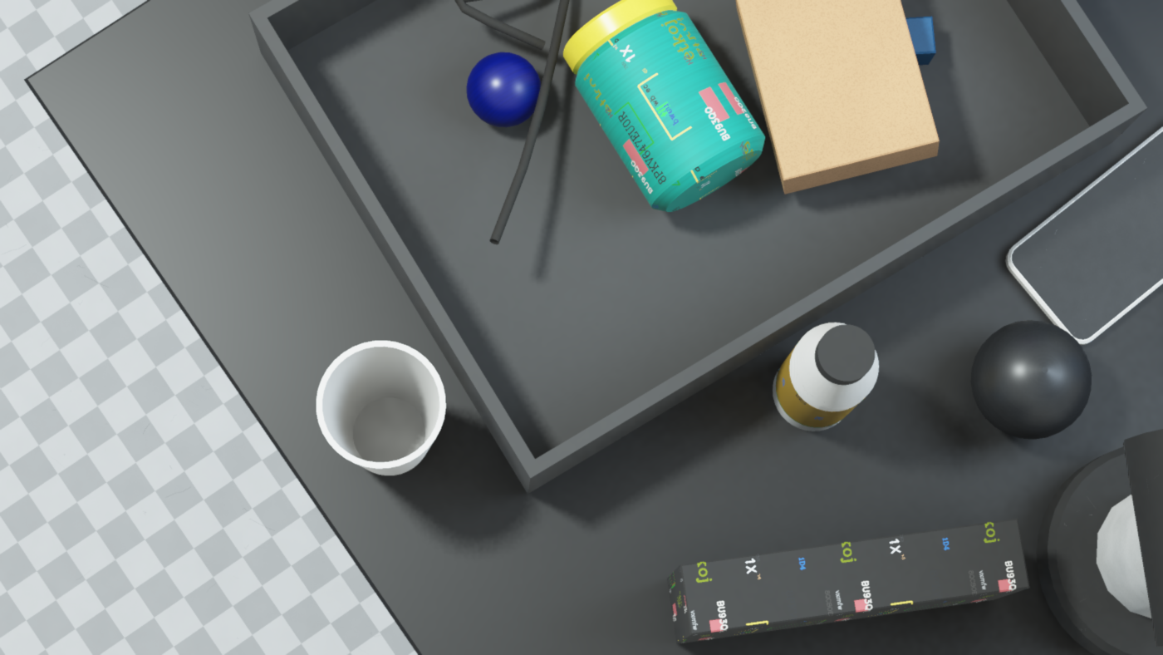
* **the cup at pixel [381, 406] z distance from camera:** 1.36 m
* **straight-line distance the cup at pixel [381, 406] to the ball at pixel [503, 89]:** 0.19 m
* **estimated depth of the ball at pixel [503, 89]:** 1.35 m
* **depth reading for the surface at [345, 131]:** 1.39 m
